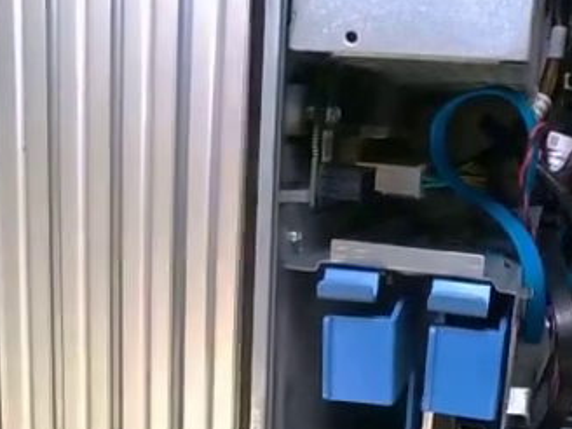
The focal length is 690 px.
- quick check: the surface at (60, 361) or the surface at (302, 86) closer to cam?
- Weighing the surface at (60, 361) against the surface at (302, 86) for camera distance, the nearer is the surface at (302, 86).
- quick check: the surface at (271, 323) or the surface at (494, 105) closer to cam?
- Weighing the surface at (271, 323) against the surface at (494, 105) for camera distance, the nearer is the surface at (271, 323).
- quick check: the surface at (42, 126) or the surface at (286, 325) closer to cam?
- Weighing the surface at (42, 126) against the surface at (286, 325) for camera distance, the nearer is the surface at (286, 325).
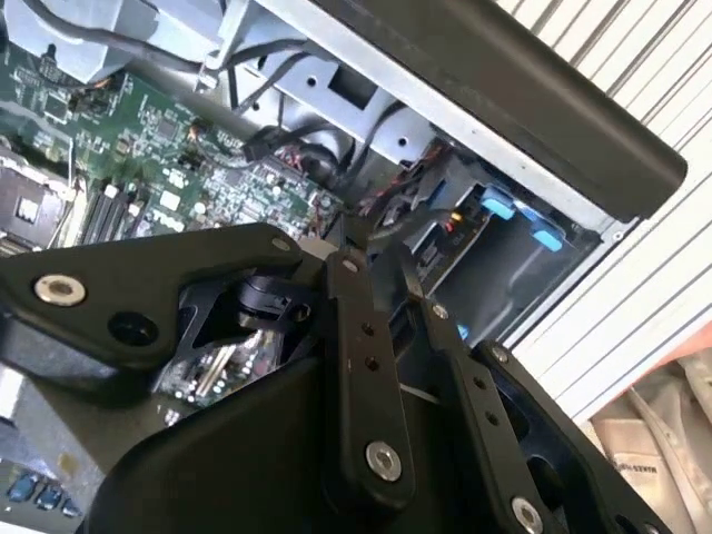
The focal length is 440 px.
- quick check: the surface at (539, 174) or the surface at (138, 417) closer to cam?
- Weighing the surface at (539, 174) against the surface at (138, 417) for camera distance, the nearer is the surface at (138, 417).
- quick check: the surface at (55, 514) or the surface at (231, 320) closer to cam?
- Weighing the surface at (55, 514) against the surface at (231, 320) for camera distance, the nearer is the surface at (231, 320).
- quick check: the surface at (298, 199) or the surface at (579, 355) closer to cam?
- Weighing the surface at (298, 199) against the surface at (579, 355) for camera distance, the nearer is the surface at (298, 199).
